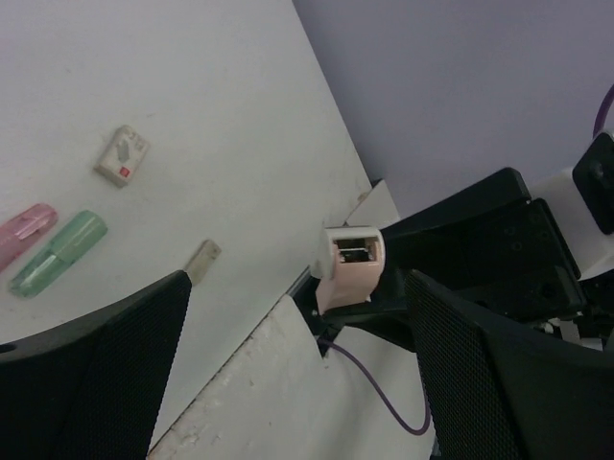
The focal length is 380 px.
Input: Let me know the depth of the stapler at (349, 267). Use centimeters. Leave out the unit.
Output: 17.7
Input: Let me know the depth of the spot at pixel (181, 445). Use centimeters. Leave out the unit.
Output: 36.0
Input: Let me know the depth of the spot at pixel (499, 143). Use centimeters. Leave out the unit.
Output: 66.4
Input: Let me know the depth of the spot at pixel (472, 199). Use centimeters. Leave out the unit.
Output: 21.1
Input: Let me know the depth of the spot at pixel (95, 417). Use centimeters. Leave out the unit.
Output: 8.6
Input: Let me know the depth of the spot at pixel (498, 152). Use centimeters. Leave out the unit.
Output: 67.2
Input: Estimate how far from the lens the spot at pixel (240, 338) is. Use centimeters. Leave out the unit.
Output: 44.4
